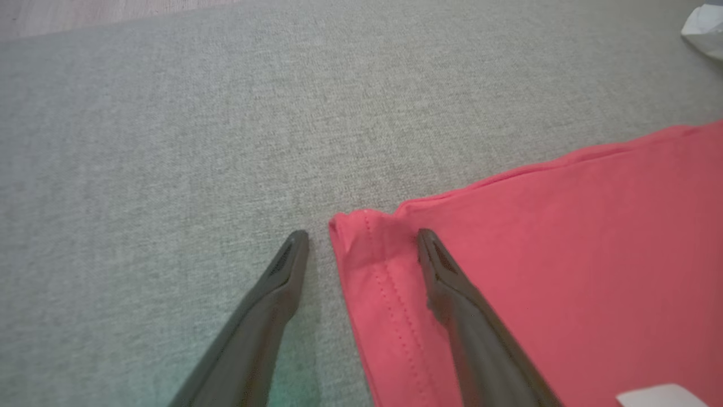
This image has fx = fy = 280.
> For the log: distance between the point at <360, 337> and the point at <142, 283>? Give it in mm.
The distance of the point at <360, 337> from the point at <142, 283> is about 76mm.
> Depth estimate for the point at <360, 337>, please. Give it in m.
Seen from the camera, the point at <360, 337> lies at a depth of 0.089m.
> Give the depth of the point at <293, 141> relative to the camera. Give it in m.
The point at <293, 141> has a depth from the camera of 0.117m.
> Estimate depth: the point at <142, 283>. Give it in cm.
In camera coordinates, the point at <142, 283> has a depth of 9.2cm.
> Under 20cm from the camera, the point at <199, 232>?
yes
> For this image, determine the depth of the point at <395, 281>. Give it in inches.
The point at <395, 281> appears at a camera distance of 3.8in.
